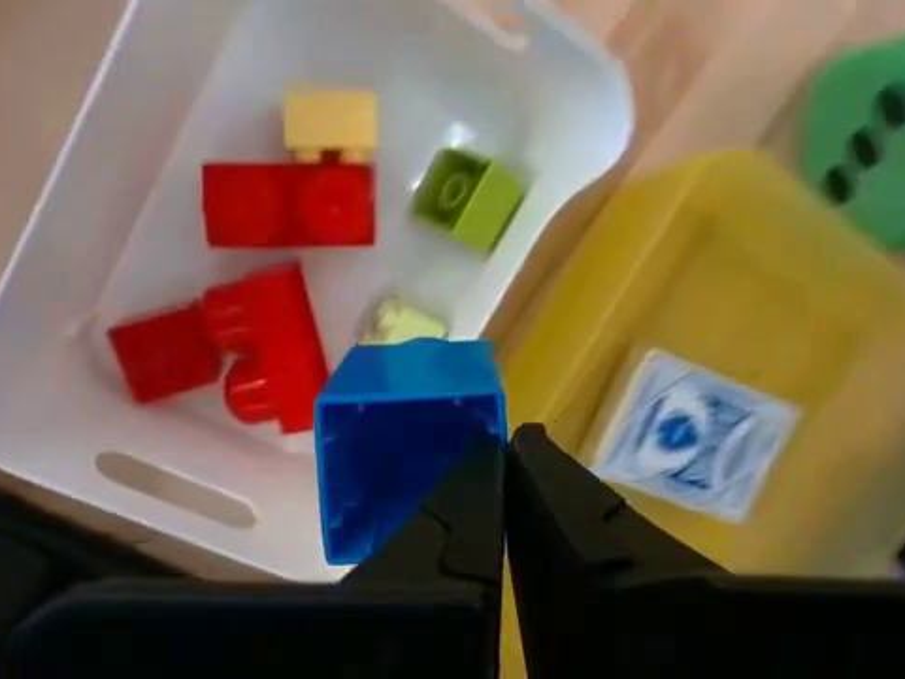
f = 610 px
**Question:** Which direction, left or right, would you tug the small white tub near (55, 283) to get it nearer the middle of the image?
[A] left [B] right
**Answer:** [B] right

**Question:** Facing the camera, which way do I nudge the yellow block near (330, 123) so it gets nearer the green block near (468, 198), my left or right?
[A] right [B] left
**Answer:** [B] left

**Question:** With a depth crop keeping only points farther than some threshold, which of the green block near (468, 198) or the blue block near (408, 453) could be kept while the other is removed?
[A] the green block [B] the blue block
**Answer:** [A] the green block

